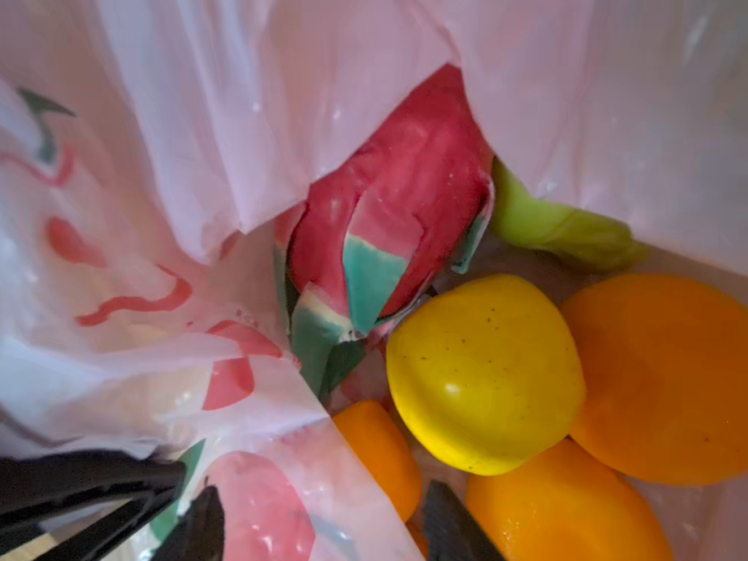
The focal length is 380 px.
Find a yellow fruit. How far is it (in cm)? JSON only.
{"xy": [483, 364], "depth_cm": 13.4}
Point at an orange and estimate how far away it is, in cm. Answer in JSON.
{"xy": [571, 525], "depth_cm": 14.6}
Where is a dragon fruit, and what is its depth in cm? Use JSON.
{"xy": [381, 222], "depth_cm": 13.9}
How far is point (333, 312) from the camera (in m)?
0.163
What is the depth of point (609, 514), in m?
0.145
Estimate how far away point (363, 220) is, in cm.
13.9
